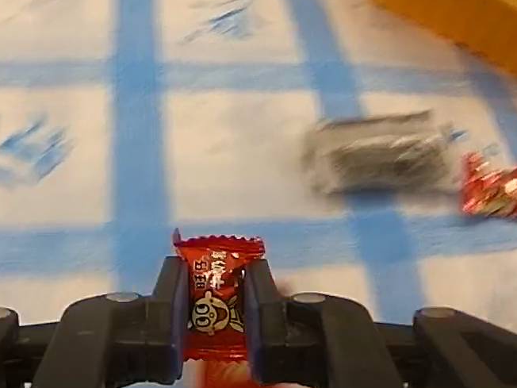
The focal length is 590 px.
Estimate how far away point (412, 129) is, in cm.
30.9
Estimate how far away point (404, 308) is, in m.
0.263
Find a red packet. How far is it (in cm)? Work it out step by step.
Location: (214, 328)
Edge pixels: (208, 359), (219, 236)
Apparent size = √((219 − 208)² + (359 − 236)²) = 123 px
Actual size ≈ 3.0 cm
Distance from the camera = focal length × actual size / apparent size = 590 × 3.0 / 123 = 14.4 cm
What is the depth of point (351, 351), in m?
0.081
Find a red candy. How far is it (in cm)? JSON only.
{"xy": [492, 192], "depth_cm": 29.8}
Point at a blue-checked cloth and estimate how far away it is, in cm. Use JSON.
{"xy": [64, 41], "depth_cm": 35.0}
